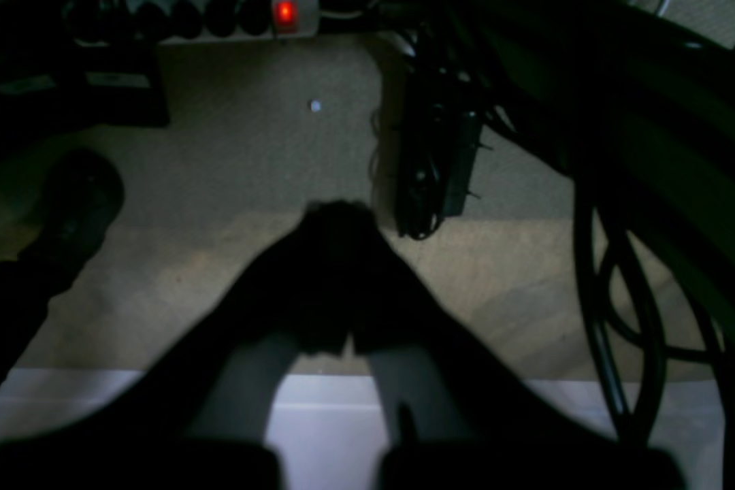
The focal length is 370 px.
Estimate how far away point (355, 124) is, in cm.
61.9
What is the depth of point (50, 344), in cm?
104.0
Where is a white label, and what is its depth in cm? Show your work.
Position in the image: (135, 80)
Edge pixels: (86, 78), (149, 81)
Size in the image = sqrt((149 - 86)^2 + (81 - 78)^2) = 63 px
True size: about 9.5 cm
Distance from the camera = focal length * true size / size in the image = 370 * 9.5 / 63 = 55.8 cm
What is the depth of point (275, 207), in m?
0.722
